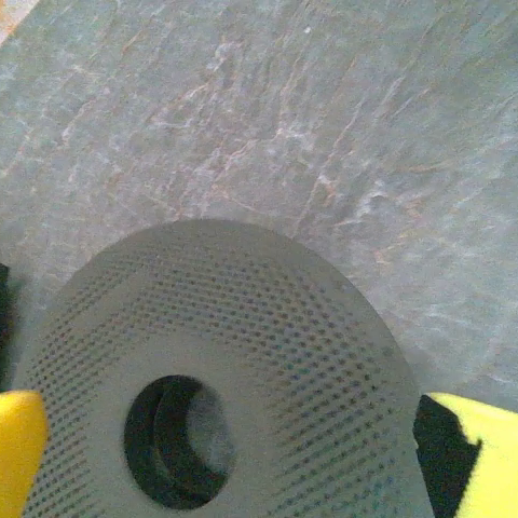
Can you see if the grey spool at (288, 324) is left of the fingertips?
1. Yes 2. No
2

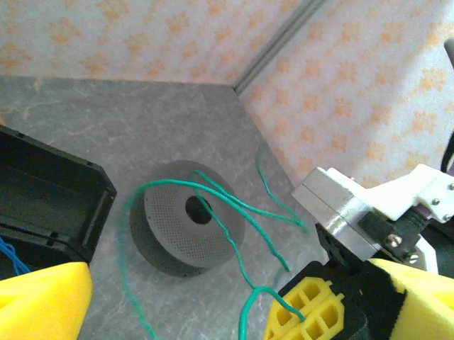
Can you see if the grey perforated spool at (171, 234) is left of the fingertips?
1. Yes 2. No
1

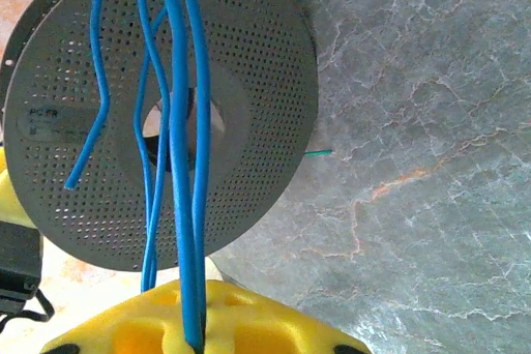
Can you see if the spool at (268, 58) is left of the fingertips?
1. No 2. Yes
1

